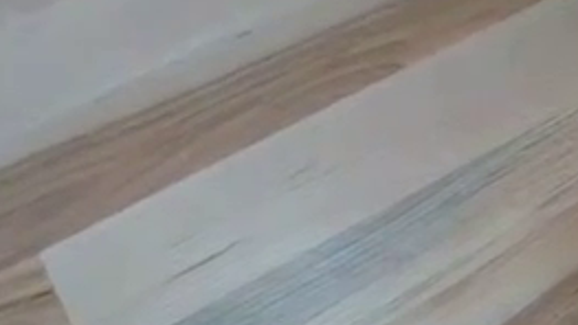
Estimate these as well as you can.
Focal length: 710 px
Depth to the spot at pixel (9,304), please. roughly 9.5 inches
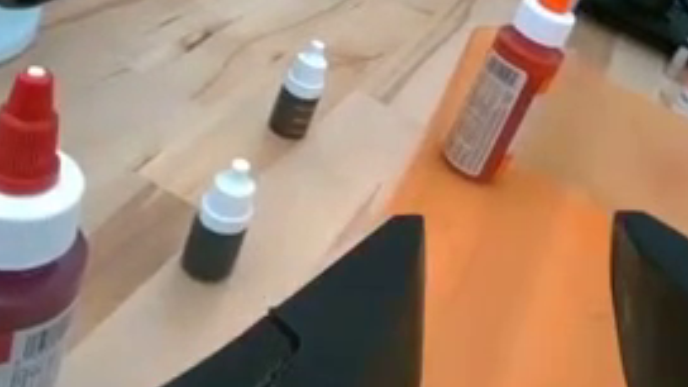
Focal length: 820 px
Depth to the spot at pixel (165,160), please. roughly 14.1 inches
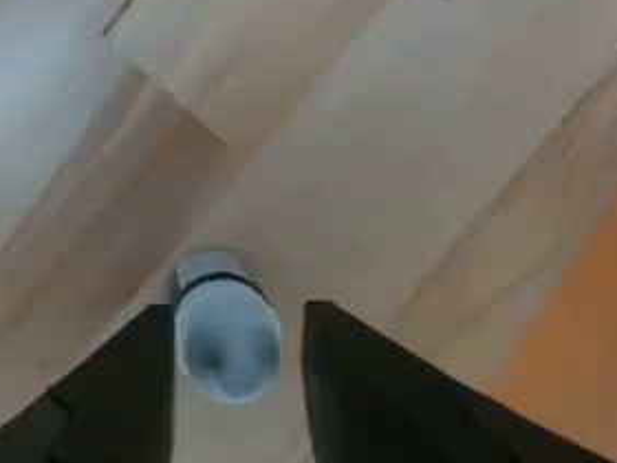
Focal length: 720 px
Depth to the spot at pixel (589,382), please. roughly 6.5 inches
